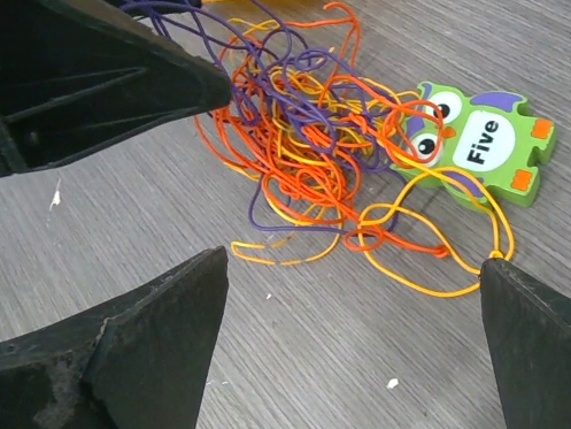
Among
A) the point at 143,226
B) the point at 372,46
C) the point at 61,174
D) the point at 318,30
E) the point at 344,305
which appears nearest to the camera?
the point at 344,305

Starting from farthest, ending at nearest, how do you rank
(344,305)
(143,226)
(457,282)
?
(143,226), (344,305), (457,282)

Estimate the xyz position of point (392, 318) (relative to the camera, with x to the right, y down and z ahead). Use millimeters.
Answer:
(51, 49, 232)

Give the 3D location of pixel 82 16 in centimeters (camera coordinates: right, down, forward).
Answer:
(-5.9, -5.9, 15.6)

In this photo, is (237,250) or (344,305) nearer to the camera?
(344,305)

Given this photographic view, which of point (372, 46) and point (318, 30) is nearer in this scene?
point (372, 46)

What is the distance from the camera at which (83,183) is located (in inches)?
14.64

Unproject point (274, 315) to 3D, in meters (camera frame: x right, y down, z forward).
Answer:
(-0.005, 0.053, 0.264)

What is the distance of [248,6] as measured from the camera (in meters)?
0.342

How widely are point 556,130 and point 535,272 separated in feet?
0.223

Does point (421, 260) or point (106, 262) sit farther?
point (106, 262)

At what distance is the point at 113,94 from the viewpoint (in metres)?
0.186

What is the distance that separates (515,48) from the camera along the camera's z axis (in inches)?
9.35

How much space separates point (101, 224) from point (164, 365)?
26.1cm

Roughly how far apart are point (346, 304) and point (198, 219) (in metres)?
0.112

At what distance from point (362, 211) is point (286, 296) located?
2.35 inches

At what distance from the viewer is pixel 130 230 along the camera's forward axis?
335 millimetres

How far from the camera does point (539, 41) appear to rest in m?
0.232

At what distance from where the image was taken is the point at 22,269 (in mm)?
377

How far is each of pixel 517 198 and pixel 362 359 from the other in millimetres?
104

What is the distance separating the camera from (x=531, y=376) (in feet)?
0.324

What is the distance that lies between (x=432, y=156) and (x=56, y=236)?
10.65 inches

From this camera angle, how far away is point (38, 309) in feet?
1.167
